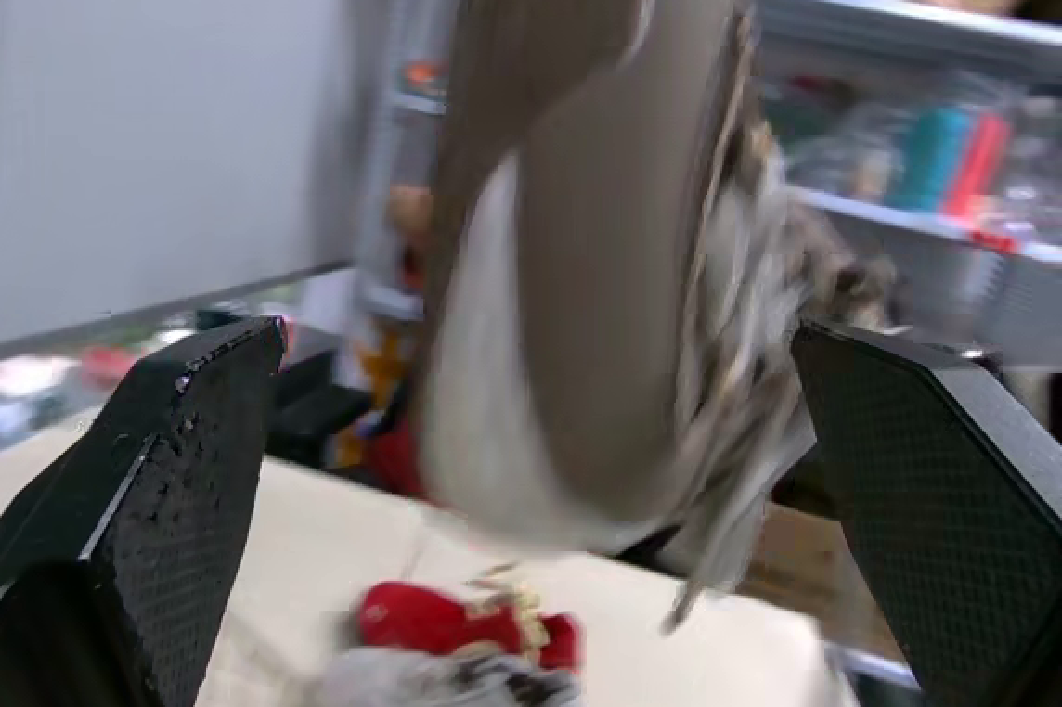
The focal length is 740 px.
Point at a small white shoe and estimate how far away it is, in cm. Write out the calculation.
Position in the image: (375, 687)
Endpoints: (318, 688), (578, 688)
Size in the image = 578 - 318 = 260 px
Physical size ≈ 16.6 cm
Depth = focal length * physical size / size in the image = 740 * 16.6 / 260 = 47.2 cm
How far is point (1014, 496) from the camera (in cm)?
6.3
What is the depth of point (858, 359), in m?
0.09
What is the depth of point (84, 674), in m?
0.06
